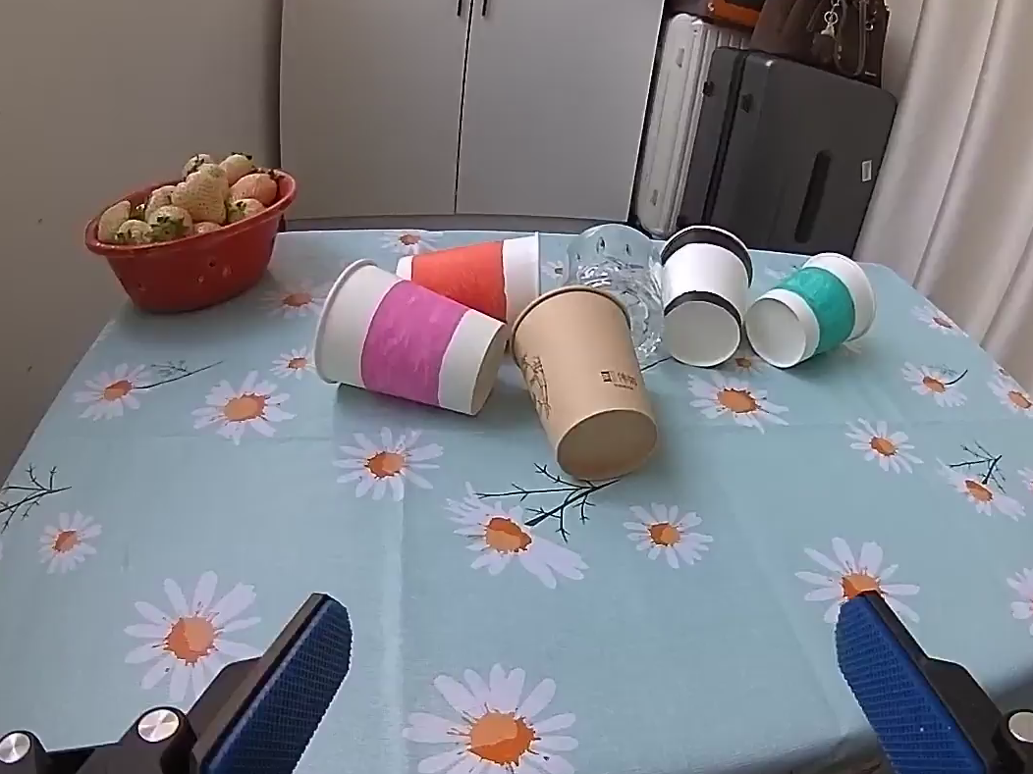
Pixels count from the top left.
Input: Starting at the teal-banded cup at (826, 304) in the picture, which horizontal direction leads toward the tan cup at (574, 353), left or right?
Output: Left
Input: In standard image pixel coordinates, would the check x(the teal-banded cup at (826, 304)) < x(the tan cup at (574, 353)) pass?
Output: No
